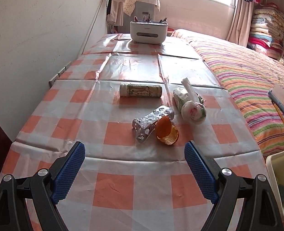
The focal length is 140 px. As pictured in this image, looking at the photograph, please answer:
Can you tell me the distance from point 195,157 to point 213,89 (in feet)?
1.232

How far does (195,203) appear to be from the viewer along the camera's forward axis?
0.558 feet

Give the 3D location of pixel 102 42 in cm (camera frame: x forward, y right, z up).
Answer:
(69.7, -22.0, 41.1)

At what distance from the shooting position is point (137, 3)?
1496mm

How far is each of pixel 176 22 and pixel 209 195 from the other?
2.807 m

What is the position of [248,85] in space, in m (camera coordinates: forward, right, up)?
(0.441, 0.436, 0.112)

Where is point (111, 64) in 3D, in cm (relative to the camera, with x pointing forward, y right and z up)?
(48.0, -11.2, 18.5)

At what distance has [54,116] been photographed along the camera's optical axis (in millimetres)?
277

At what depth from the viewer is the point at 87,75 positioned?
418 mm

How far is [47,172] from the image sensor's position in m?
0.066

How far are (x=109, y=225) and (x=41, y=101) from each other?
34.0 cm

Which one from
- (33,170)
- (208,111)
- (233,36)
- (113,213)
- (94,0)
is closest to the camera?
(113,213)

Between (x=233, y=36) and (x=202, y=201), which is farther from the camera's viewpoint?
(x=233, y=36)

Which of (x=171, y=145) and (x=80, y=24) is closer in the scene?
(x=171, y=145)

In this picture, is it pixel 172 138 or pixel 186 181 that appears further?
pixel 172 138

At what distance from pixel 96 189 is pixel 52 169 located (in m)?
0.130

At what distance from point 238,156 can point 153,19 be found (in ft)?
6.897

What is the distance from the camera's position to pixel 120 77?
16.31 inches

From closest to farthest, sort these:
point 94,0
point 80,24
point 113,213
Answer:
point 113,213 < point 80,24 < point 94,0

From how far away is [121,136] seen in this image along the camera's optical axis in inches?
10.11

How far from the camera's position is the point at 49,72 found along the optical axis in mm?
572

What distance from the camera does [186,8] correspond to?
6.382 ft

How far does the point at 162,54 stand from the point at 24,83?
611 millimetres
